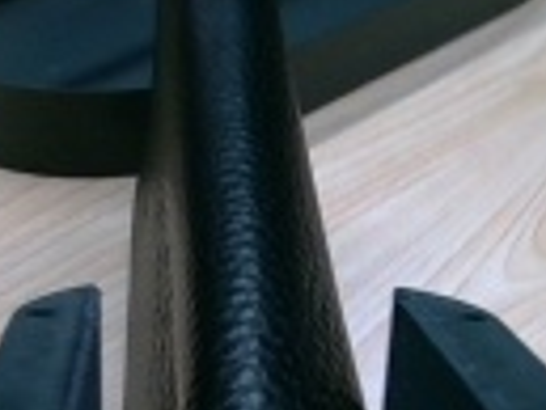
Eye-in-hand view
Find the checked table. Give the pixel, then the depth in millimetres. not found
I need to know: is the spot at <150, 19> over 800 millimetres from the camera? no
Next, the distance between the spot at <201, 247> and the black leather wallet @ <256, 331>. Answer in millimetres. 27
